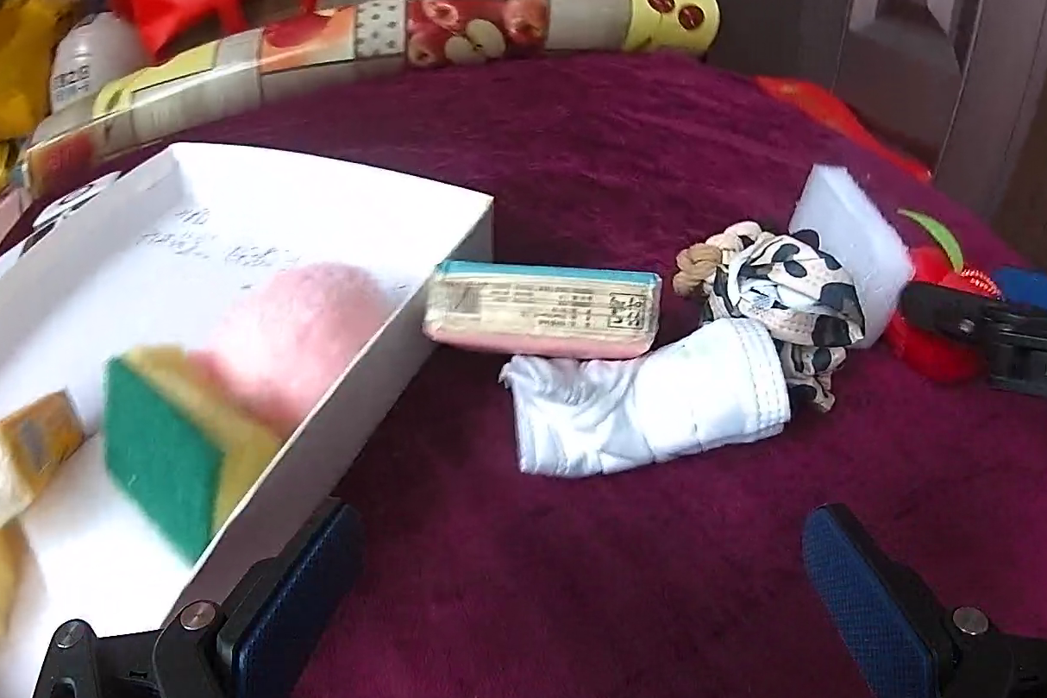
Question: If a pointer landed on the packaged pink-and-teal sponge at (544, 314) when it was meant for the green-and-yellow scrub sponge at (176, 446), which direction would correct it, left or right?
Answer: left

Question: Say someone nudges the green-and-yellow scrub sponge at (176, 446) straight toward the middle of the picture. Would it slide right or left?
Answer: right

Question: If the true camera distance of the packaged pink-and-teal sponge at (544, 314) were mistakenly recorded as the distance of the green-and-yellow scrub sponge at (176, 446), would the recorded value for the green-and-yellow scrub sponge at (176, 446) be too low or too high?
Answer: too high

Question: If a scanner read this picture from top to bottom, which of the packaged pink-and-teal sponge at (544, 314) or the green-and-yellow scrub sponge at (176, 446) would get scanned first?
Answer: the packaged pink-and-teal sponge

